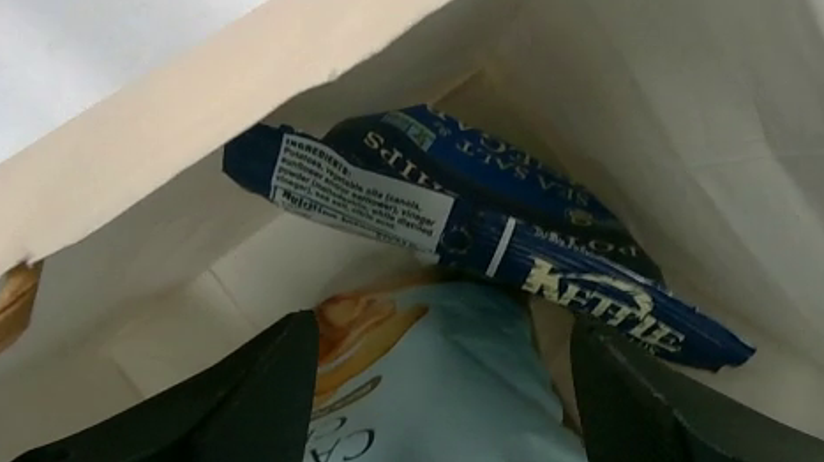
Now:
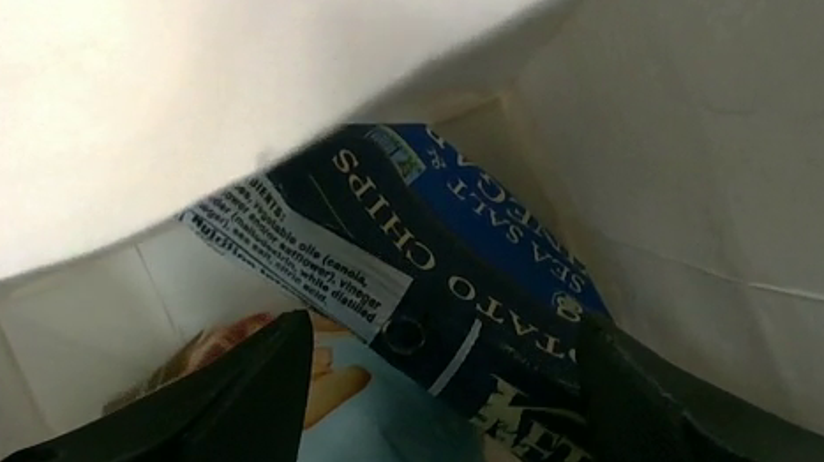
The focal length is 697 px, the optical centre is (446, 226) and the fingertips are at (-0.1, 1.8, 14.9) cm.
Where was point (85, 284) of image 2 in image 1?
[173, 314]
